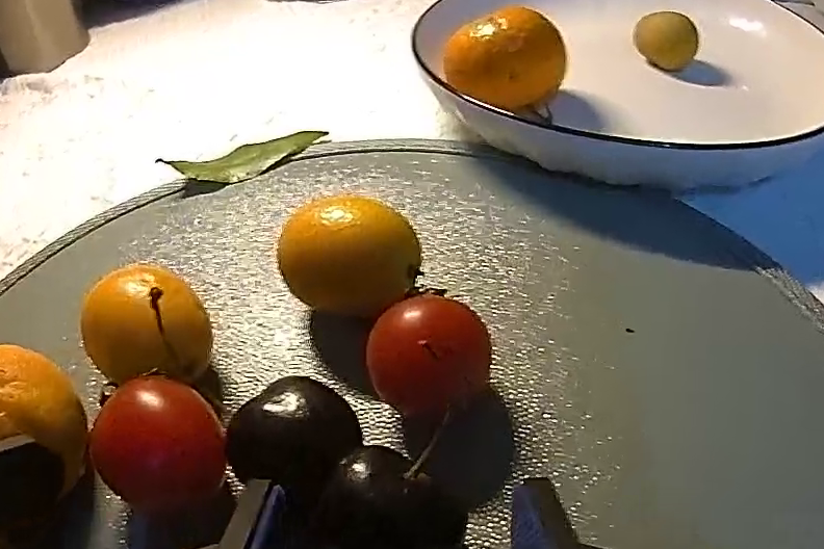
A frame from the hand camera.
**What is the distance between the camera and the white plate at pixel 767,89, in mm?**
219 mm

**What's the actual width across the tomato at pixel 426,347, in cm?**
2.7 cm

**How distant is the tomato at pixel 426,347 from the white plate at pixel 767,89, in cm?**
19.8 cm

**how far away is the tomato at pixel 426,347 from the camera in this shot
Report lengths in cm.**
13.3 cm

